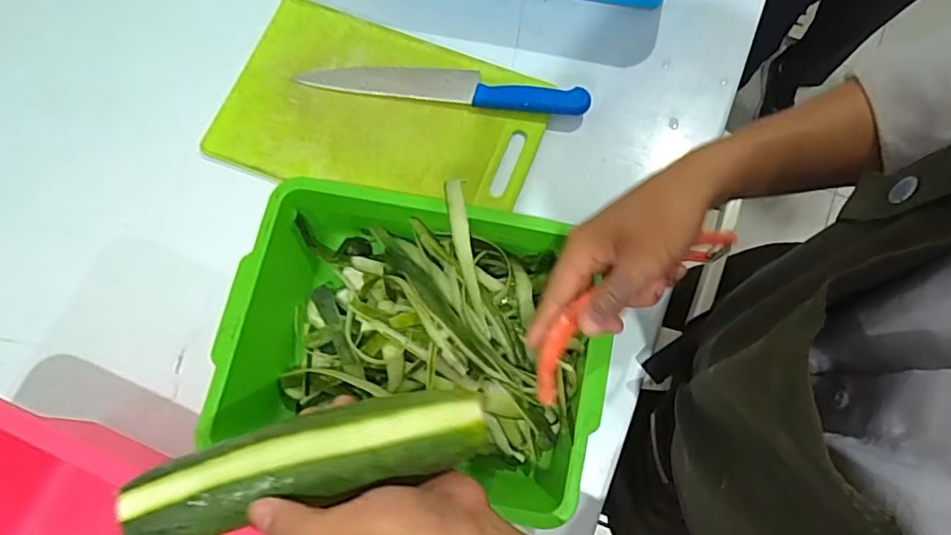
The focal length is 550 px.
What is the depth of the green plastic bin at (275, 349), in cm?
48.6
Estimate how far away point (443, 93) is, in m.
0.58
